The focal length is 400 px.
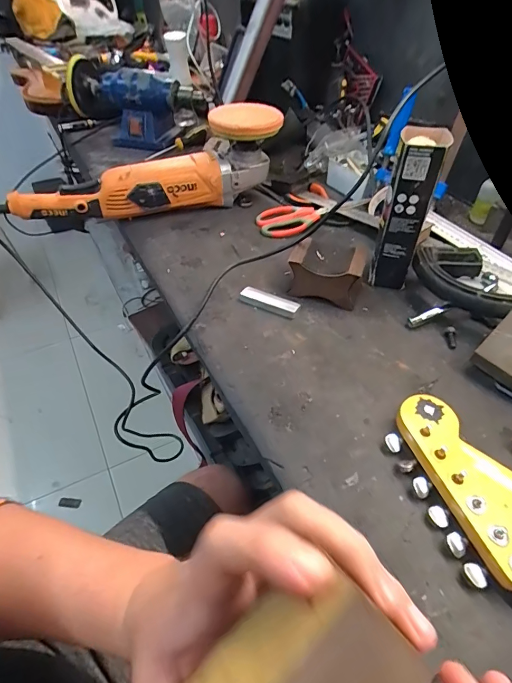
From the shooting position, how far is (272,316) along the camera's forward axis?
0.52 meters

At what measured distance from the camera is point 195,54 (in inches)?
52.52

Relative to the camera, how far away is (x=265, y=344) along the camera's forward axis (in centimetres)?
49.2

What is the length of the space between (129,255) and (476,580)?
1.83 metres

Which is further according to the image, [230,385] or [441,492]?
[230,385]

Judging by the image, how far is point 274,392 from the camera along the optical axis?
17.19 inches

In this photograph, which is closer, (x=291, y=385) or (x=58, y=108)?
(x=291, y=385)

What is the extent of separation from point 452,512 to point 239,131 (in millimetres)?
614

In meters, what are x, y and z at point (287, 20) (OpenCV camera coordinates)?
(0.069, -0.691, 0.858)

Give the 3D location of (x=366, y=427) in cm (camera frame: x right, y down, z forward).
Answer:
(11.2, 8.8, 40.6)

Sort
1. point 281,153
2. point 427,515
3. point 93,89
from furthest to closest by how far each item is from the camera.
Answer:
1. point 93,89
2. point 281,153
3. point 427,515

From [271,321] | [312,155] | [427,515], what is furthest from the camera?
[312,155]

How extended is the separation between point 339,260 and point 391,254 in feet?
0.23

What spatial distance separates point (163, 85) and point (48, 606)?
3.315ft

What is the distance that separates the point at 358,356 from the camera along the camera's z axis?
476 millimetres

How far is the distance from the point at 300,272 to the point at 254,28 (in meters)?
0.60

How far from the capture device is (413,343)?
489 millimetres

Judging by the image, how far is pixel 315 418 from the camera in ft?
1.36

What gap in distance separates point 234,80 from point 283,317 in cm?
60.2

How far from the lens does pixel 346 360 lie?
18.58 inches

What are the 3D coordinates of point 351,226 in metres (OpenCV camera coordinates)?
(0.164, -0.197, 0.685)

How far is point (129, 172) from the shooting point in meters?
0.67
